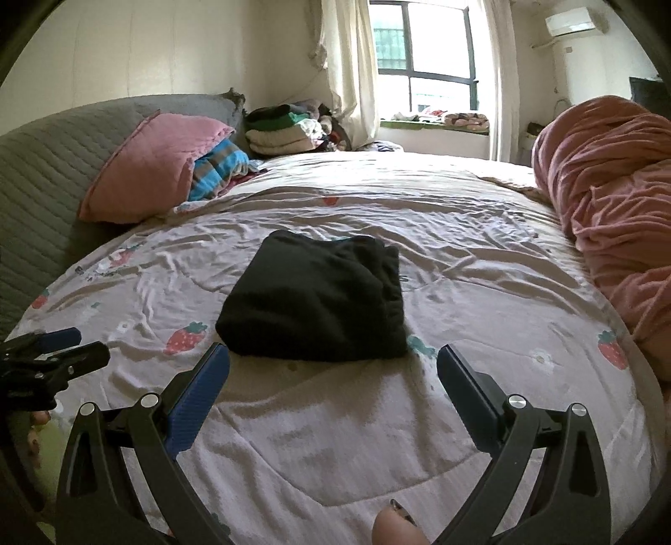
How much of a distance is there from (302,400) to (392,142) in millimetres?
2796

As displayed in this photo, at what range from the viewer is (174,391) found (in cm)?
7.0

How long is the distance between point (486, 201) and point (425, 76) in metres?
3.083

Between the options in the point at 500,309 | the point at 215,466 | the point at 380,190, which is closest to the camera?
the point at 215,466

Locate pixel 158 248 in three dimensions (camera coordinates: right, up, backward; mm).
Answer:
(-435, 66, -531)

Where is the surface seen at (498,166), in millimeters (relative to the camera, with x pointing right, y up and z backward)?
(985, 649, -1206)

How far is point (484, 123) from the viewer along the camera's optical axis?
2.108m

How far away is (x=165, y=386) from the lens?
217mm

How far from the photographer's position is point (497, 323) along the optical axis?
26.9cm

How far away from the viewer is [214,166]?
2.665 feet

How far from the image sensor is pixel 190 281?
415 mm

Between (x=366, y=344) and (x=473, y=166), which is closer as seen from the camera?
(x=366, y=344)

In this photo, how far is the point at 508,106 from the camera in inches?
69.71

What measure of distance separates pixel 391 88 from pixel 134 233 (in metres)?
3.312

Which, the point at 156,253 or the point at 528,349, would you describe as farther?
the point at 156,253

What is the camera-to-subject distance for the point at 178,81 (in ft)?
3.598

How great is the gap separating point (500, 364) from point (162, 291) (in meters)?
0.517

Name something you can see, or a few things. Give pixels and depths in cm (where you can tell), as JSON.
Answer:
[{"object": "bunched pink blanket", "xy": [612, 201]}, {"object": "black garment", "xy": [319, 304], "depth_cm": 25.9}, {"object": "strawberry-print bedspread", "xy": [482, 285], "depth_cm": 33.6}, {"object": "pink pillow", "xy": [151, 168], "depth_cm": 62.0}]
